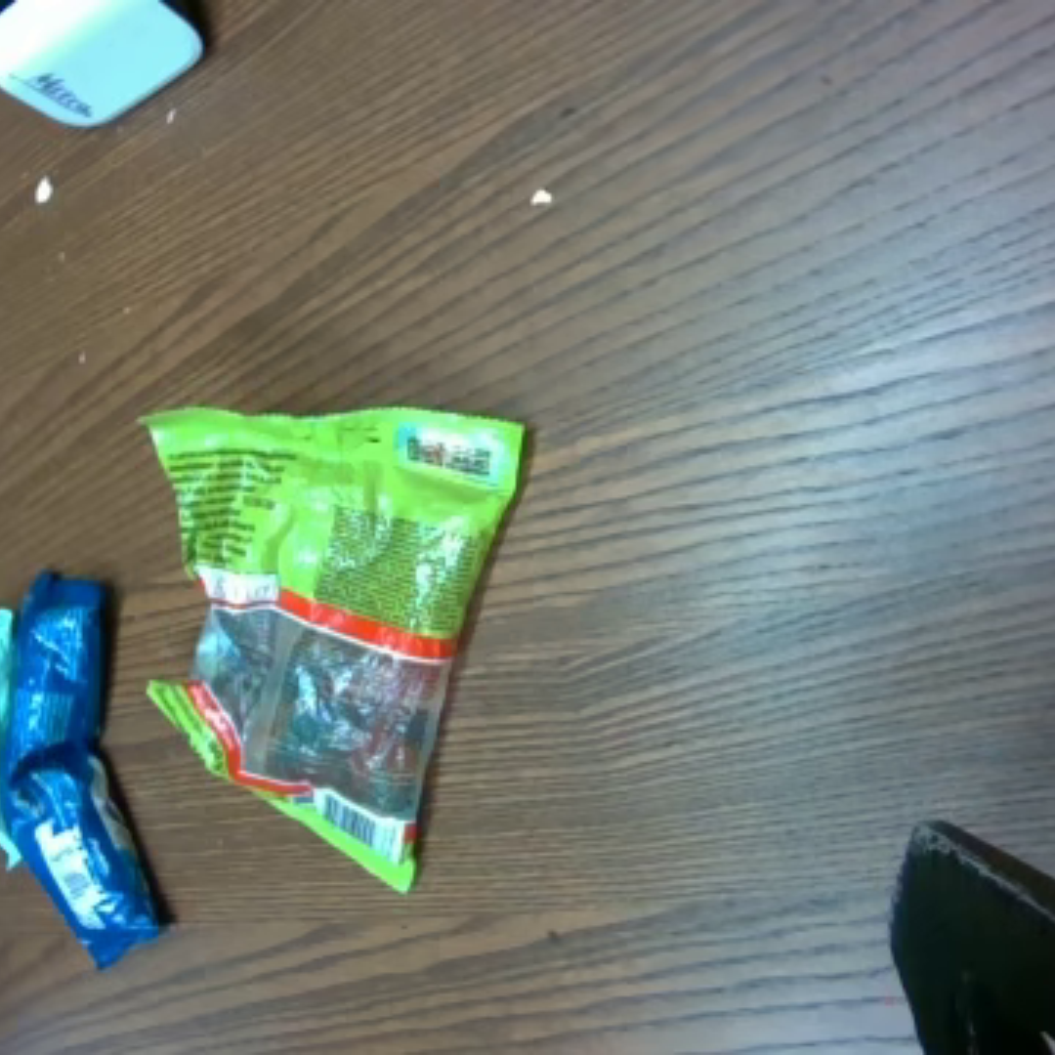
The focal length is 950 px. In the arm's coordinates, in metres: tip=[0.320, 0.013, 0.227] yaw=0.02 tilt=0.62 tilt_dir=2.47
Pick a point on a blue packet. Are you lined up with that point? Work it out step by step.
Blue packet: at (65, 822)
Where the gripper would land if it went straight down: (796, 603)
Error right in the picture: about -0.316 m
Error up in the picture: about -0.124 m
Picture right, in the arm's axes = (cos(yaw), sin(yaw)) = (cos(0.02), sin(0.02)) = (1.000, 0.020)
Picture up, in the arm's axes = (-sin(yaw), cos(yaw)) = (-0.020, 1.000)
Move = error right * picture right + error up * picture up = -0.316 * (1.000, 0.020) + (-0.124) * (-0.020, 1.000) = (-0.314, -0.130) m
Goal = tip + move = (0.320, 0.013) + (-0.314, -0.130) = (0.006, -0.117) m
Distance to move = sqrt((-0.314)^2 + (-0.130)^2) = 0.340 m
Lined up (within 0.02 m)? 0.340 >= 0.02, so no
